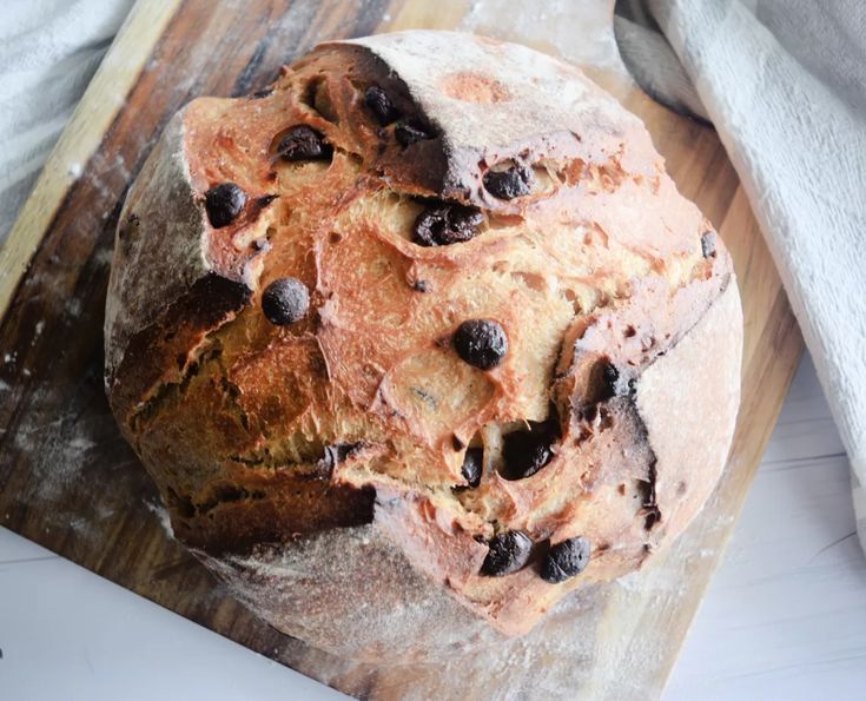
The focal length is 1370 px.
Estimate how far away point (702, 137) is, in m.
0.555
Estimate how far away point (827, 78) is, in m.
0.556
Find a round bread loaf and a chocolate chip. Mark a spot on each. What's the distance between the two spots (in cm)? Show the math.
Round bread loaf: at (421, 342), depth ≈ 41.1 cm
Chocolate chip: at (447, 225), depth ≈ 41.9 cm
Gap in the image plane ≈ 3.7 cm
Depth gap = 41.9 - 41.1 = 0.8 cm
Distance = √(gap in the image plane² + depth gap²) = √(3.7² + 0.8²) = 3.8 cm
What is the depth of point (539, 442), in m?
0.422
